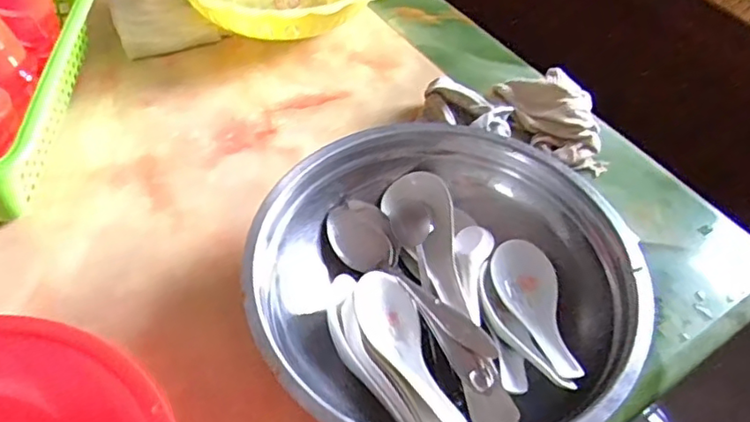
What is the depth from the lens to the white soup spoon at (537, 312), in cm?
42.1
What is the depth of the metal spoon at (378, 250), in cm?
43.0
